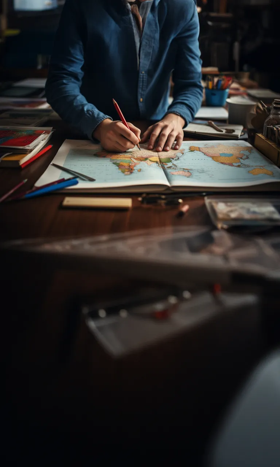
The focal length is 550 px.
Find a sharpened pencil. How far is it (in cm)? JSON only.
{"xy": [123, 118], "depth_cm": 147.7}
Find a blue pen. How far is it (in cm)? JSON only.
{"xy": [52, 188], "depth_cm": 125.0}
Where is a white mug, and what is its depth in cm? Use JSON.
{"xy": [239, 110], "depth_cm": 180.6}
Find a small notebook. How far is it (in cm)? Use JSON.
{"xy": [213, 131], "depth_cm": 168.5}
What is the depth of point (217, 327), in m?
0.949
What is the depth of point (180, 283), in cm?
99.7
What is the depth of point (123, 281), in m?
1.006
